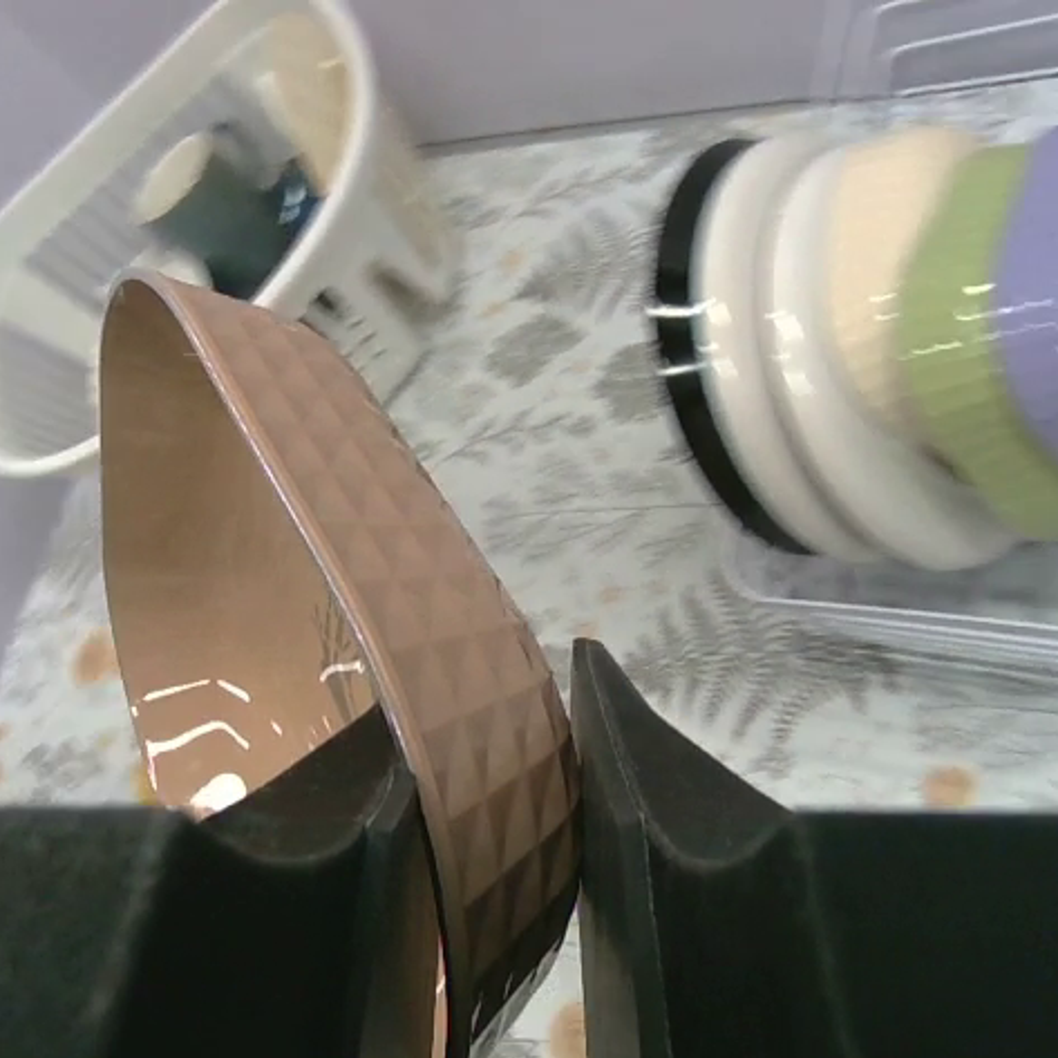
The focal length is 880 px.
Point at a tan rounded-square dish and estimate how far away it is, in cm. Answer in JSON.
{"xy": [296, 582], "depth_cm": 19.5}
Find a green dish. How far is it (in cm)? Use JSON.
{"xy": [953, 374], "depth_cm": 31.1}
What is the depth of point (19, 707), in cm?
76.0
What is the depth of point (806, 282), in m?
0.350
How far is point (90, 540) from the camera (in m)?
0.789
